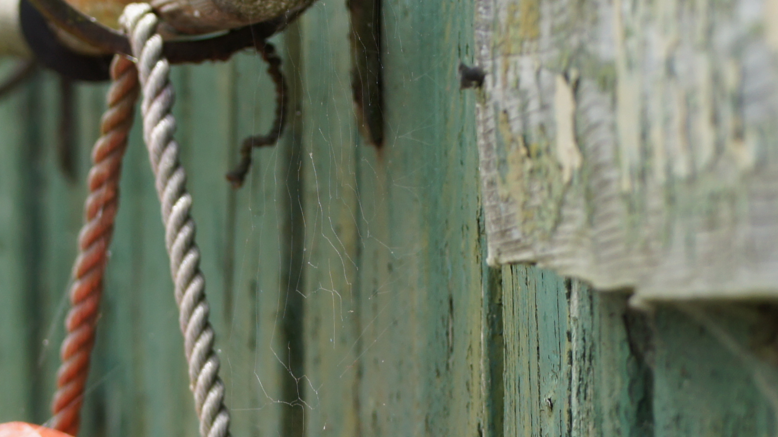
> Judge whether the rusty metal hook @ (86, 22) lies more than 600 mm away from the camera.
yes
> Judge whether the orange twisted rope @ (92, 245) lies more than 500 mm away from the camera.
yes
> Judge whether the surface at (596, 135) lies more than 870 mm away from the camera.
no
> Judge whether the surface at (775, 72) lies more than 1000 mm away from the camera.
no
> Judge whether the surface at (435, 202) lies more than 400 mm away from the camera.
yes
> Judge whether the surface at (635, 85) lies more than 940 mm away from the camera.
no
